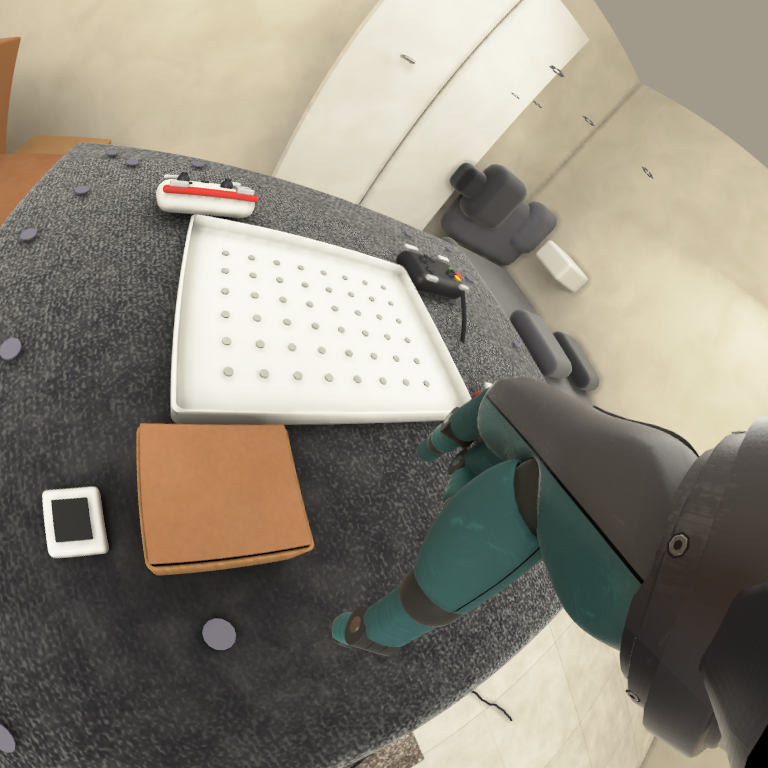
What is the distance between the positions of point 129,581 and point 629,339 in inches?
106.04

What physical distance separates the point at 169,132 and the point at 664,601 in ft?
7.760

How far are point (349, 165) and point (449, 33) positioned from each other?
1.028m

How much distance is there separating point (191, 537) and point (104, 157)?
740 millimetres

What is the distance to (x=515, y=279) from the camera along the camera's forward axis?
9.121 feet

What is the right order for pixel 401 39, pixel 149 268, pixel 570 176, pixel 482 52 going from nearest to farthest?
pixel 149 268 < pixel 401 39 < pixel 482 52 < pixel 570 176

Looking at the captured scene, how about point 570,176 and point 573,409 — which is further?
point 570,176

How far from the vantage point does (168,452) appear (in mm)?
214

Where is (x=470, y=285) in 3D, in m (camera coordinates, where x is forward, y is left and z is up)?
(0.929, -0.248, 0.282)

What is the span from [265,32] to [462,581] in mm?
2229

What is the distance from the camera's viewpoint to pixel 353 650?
251 millimetres

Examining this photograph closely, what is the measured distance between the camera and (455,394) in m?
0.558

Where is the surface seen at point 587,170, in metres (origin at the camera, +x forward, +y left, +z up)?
(2.128, -1.724, 1.808)

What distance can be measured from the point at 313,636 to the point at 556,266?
250.4 centimetres

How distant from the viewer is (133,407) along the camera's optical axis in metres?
0.268

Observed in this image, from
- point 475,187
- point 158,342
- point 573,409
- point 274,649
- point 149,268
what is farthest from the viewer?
point 475,187

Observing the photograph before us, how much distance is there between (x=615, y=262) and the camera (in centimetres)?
203.8

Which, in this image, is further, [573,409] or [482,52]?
[482,52]

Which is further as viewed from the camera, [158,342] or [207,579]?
[158,342]

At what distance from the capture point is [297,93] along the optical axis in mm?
1426

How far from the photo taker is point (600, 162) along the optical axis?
201.9cm

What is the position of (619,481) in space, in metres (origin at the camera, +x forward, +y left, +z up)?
(0.051, -0.043, -0.018)

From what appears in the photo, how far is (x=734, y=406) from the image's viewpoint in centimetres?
133.4
